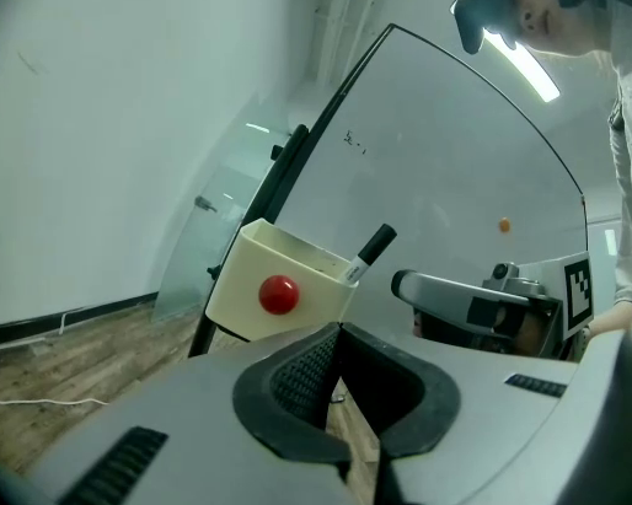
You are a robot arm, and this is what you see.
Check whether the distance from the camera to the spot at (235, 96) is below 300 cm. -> yes
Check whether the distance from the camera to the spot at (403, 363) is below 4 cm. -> no
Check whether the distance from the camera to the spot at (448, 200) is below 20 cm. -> no
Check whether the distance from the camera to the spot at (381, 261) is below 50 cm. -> yes
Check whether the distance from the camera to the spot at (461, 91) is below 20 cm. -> no
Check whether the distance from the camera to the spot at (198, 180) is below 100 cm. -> no
